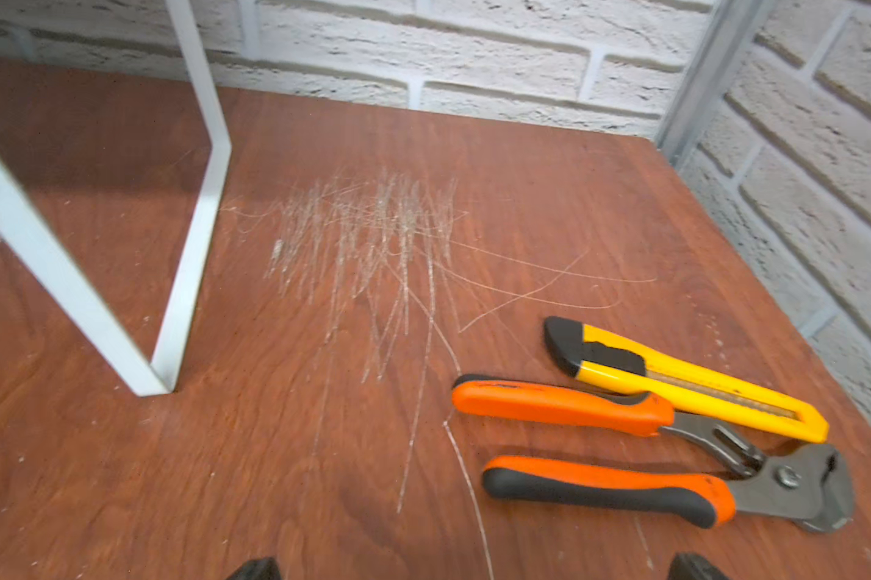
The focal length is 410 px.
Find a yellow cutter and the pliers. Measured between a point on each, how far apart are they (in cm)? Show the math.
Yellow cutter: at (607, 361), depth ≈ 21.7 cm
Pliers: at (798, 485), depth ≈ 19.9 cm
Gap in the image plane ≈ 10.4 cm
Depth gap = 21.7 - 19.9 = 1.8 cm
Straight-line distance = sqrt(gap in the image plane^2 + depth gap^2) = sqrt(10.4^2 + 1.8^2) = 10.6 cm
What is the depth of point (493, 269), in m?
0.269
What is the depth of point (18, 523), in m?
0.140
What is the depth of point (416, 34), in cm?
36.9
